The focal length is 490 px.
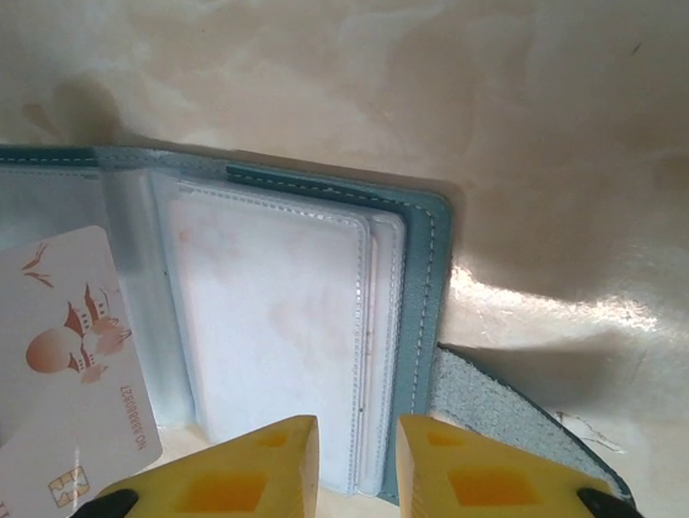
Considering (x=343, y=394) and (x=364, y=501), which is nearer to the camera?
(x=343, y=394)

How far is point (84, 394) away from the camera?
0.12 meters

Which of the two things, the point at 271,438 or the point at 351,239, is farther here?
the point at 351,239

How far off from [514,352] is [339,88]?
74mm

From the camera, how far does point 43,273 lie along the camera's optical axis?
107mm

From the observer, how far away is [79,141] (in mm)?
146

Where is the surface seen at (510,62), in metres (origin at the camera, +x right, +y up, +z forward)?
(0.031, 0.037, 0.089)

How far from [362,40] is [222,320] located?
0.273 feet

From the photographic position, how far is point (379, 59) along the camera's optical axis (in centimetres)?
9.9

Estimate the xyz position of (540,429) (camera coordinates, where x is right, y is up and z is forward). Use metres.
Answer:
(0.047, -0.041, 0.115)

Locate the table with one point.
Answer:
[552, 139]

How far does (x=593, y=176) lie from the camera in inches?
3.62

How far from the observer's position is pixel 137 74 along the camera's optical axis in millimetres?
126

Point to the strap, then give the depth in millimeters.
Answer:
(502, 417), 121 millimeters

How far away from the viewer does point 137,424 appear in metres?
0.13

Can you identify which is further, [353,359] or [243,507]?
[353,359]

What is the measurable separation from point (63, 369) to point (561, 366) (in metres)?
0.12

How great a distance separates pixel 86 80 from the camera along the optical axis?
0.13 metres

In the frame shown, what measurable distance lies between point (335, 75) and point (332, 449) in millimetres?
105
